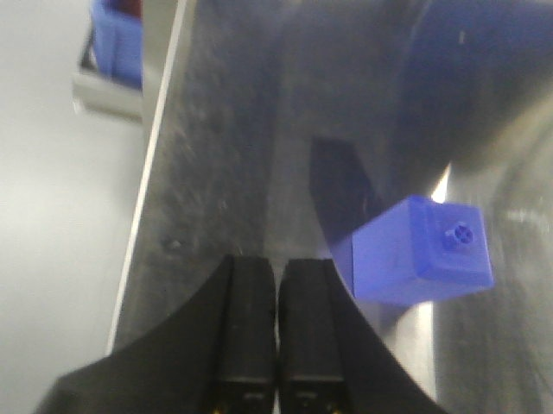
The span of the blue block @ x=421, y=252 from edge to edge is 7.7 centimeters.
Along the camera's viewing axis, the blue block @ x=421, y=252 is 20.9 centimeters out.
